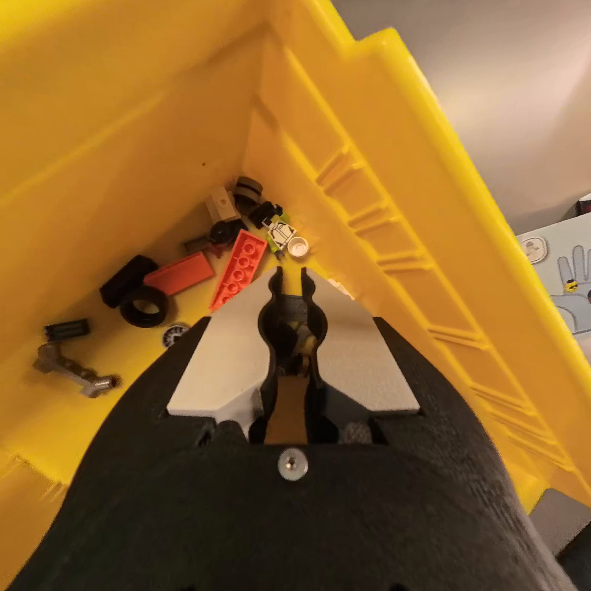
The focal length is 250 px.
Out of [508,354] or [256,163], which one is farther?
[256,163]

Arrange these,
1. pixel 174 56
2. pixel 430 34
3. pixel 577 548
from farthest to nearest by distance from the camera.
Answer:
1. pixel 577 548
2. pixel 430 34
3. pixel 174 56

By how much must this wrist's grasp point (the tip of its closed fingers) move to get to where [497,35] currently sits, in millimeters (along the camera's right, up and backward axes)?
(162, 193, -46)

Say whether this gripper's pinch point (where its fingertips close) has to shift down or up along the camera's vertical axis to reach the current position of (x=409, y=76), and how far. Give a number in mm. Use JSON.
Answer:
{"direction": "up", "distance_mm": 37}

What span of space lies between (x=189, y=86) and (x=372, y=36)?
0.050 meters

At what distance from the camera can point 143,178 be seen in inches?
3.44

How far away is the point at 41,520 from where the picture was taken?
0.111m

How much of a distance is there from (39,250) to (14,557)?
4.80 inches

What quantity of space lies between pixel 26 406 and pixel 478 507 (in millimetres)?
183

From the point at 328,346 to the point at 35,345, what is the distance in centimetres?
14.3

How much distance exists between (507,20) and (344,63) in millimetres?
262

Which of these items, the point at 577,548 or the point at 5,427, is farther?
the point at 577,548

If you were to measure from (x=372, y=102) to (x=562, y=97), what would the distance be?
297 millimetres

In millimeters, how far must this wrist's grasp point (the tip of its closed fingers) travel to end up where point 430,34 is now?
202

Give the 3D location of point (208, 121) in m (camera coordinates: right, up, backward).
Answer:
(-0.031, 0.061, -0.087)

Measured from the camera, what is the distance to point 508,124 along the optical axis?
20.7 centimetres

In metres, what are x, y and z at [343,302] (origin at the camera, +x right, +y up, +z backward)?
(0.020, -0.003, -0.104)

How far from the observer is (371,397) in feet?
0.220

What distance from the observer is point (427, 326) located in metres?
0.127

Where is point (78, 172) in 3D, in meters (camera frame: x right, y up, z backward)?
(-0.059, 0.033, -0.067)

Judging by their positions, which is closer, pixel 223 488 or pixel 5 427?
pixel 223 488

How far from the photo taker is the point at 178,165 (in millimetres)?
96

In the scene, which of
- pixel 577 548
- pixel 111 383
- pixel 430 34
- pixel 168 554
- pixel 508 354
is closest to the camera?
pixel 168 554

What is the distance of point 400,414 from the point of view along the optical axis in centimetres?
6.4

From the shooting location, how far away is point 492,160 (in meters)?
0.204

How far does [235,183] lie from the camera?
145 mm

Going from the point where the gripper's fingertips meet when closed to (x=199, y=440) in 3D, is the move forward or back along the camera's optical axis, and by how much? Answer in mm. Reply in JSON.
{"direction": "back", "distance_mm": 94}
